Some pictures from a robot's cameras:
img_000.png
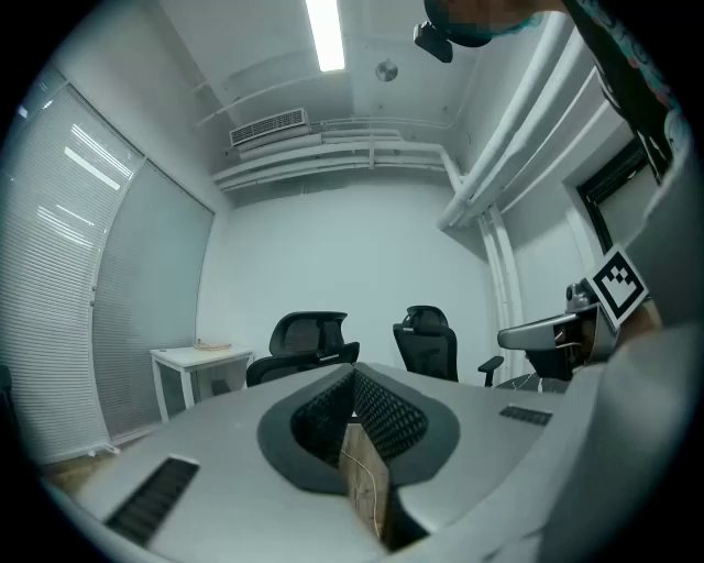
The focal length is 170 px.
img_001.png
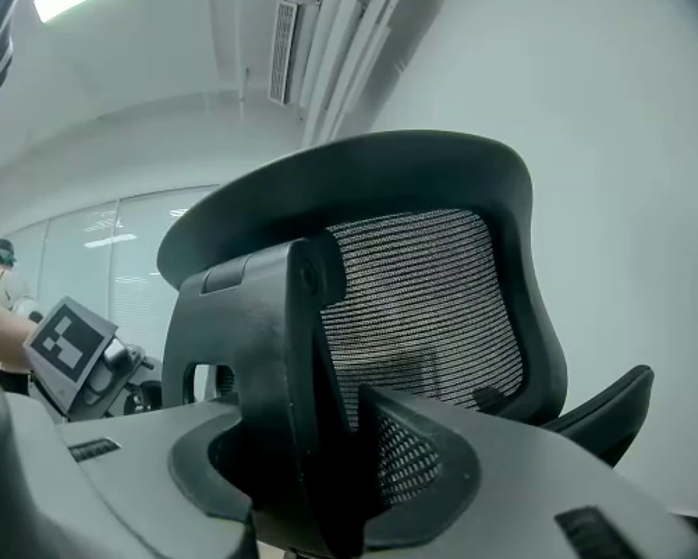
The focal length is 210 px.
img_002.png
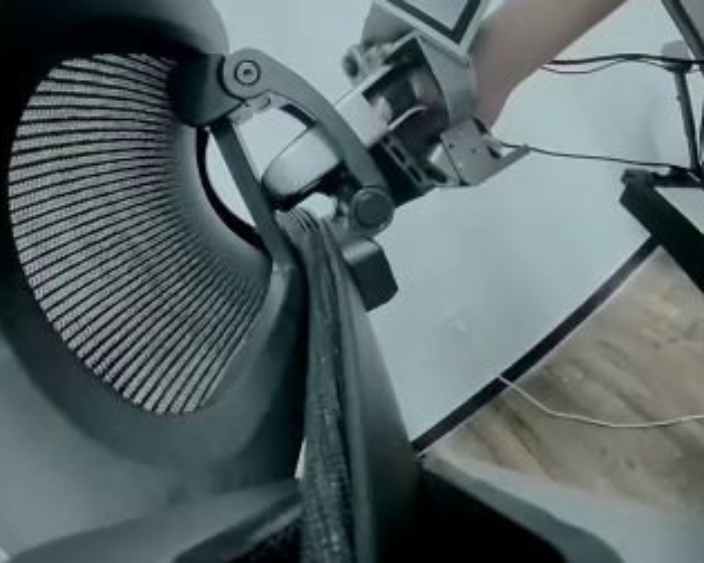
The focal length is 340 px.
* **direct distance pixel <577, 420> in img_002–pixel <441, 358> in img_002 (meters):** 0.5
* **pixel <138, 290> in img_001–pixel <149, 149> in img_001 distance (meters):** 1.5
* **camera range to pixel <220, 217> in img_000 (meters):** 1.8
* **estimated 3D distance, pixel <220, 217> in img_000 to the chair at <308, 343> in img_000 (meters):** 2.3
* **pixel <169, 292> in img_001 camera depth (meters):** 1.4
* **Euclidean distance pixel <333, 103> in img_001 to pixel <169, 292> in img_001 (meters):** 2.1
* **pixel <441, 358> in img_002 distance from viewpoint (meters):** 1.0
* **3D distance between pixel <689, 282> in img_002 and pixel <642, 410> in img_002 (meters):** 0.5
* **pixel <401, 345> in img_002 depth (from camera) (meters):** 0.9
